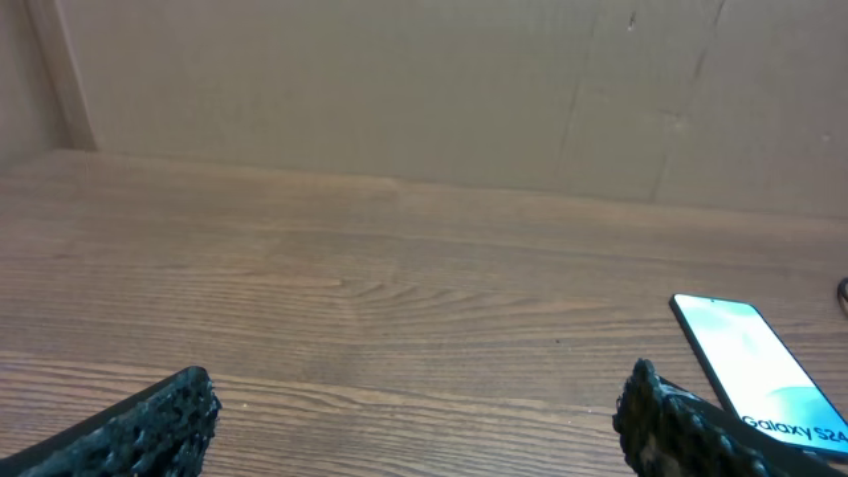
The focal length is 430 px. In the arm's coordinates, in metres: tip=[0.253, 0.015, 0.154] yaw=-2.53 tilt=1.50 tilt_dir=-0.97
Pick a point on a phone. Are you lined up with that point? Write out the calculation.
Phone: pixel (766, 390)
Where the gripper would land, going straight down: below the picture
Offset right in the picture ≈ 0.270 m
Offset up in the picture ≈ 0.151 m
Picture right, in the arm's axes = (cos(yaw), sin(yaw)) = (cos(-2.53), sin(-2.53)) = (-0.819, -0.574)
Picture up, in the arm's axes = (-sin(yaw), cos(yaw)) = (0.574, -0.819)
Move = offset right × picture right + offset up × picture up = 0.270 × (-0.819, -0.574) + 0.151 × (0.574, -0.819) = (-0.134, -0.279) m
Goal = tip + move = (0.253, 0.015) + (-0.134, -0.279) = (0.119, -0.264) m
Distance to move = √((-0.134)² + (-0.279)²) = 0.310 m
Lined up (within 0.02 m)? 0.310 ≥ 0.02, so no
